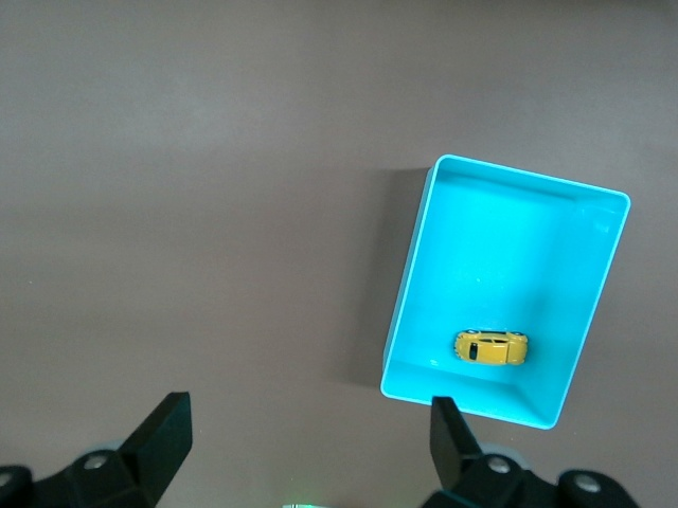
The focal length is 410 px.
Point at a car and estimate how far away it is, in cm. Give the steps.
Position in the image: (491, 348)
Edges: (454, 347), (526, 350)
Apparent size = √((526 − 454)² + (350 − 347)²) = 72 px
True size ≈ 10.4 cm
Depth = focal length × true size / apparent size = 410 × 10.4 / 72 = 59.2 cm
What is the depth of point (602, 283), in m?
0.486
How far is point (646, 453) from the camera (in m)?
0.645
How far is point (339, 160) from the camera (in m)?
0.589
